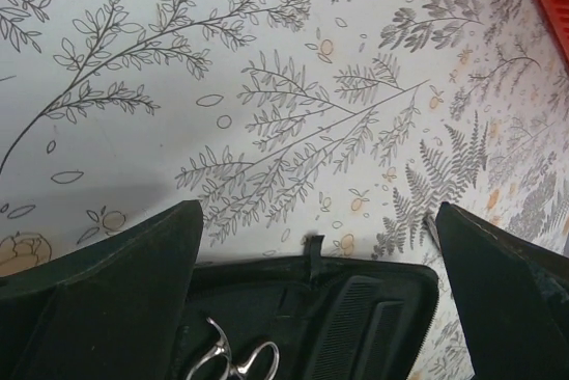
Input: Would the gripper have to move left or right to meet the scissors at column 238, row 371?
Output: left
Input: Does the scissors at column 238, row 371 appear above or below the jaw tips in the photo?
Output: below
